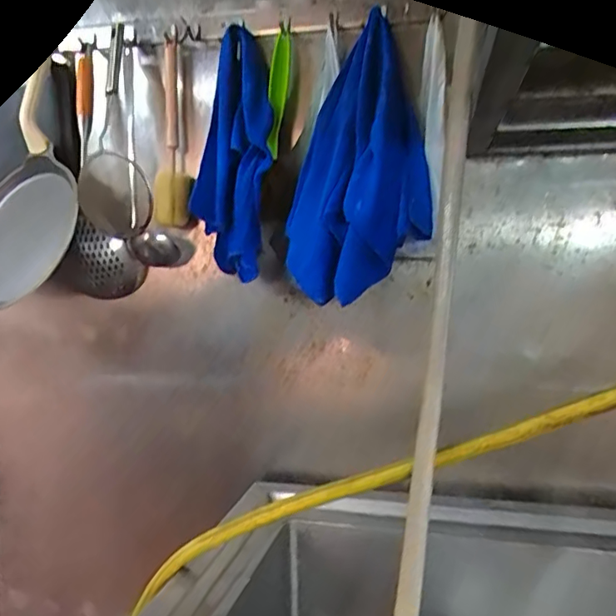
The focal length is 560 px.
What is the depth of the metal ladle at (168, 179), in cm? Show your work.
Edge pixels: (165, 34), (175, 268)
Actual size ≈ 35.2 cm
Size in the image = √((175 - 165)² + (268 - 34)²) = 234 px
Distance from the camera = focal length × actual size / size in the image = 560 × 35.2 / 234 = 84.2 cm
